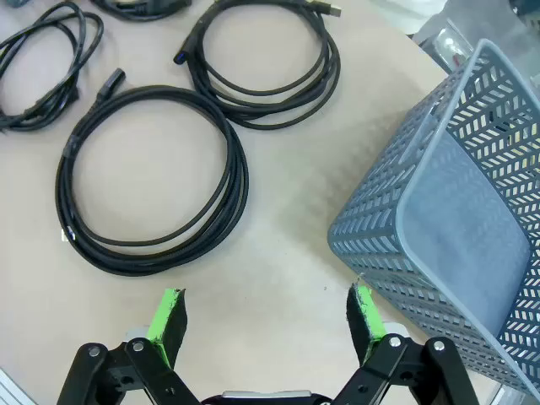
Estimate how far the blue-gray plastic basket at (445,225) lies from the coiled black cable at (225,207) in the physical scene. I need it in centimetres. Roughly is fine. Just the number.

23

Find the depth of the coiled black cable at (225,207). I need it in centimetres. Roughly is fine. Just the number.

24

